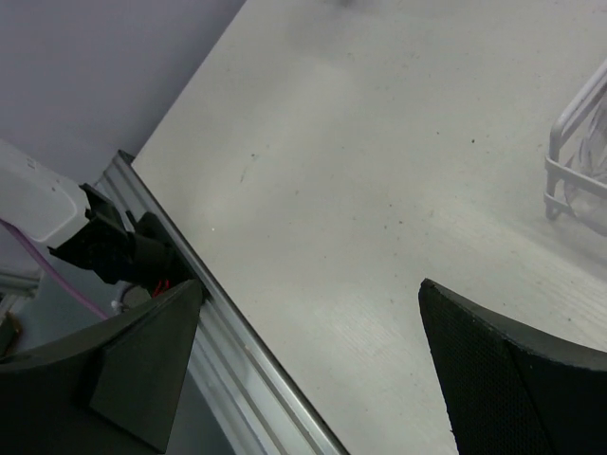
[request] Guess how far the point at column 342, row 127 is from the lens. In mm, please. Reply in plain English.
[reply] The camera is 433 millimeters from the point at column 342, row 127.
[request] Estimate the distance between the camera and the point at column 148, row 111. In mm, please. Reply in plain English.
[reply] Somewhere near 673 millimeters.
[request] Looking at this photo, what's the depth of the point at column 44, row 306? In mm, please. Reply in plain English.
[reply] The point at column 44, row 306 sits about 657 millimeters away.
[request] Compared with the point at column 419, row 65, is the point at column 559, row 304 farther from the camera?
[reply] No.
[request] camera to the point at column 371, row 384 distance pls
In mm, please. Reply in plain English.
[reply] Estimated at 329 millimeters.
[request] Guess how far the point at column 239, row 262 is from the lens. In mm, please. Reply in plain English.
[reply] Around 455 millimeters.
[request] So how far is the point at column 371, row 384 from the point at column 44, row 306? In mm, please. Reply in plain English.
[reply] I'd say 623 millimeters.
